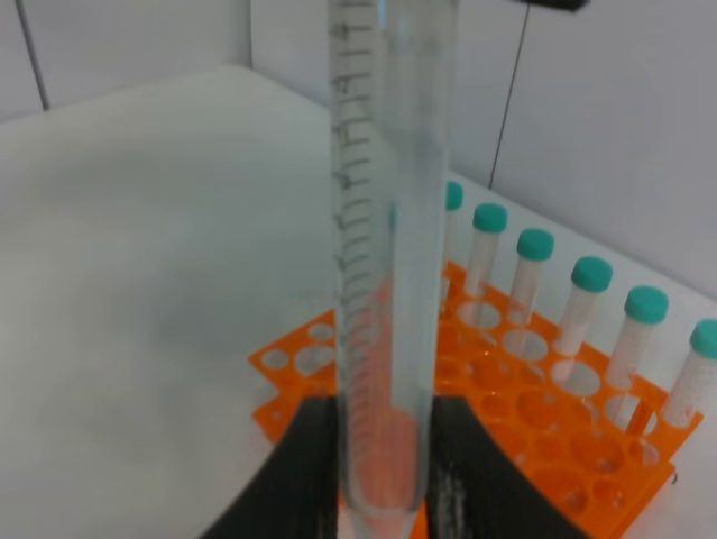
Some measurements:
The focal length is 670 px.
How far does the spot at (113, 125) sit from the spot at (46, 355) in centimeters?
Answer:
34.5 cm
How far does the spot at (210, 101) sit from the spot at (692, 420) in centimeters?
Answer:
61.3 cm
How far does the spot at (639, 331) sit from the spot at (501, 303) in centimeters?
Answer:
9.5 cm
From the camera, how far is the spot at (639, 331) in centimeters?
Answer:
36.1 cm
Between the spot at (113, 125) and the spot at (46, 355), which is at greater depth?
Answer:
The spot at (113, 125)
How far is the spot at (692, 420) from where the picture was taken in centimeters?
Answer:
37.5 cm
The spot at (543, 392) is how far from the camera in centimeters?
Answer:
38.4 cm
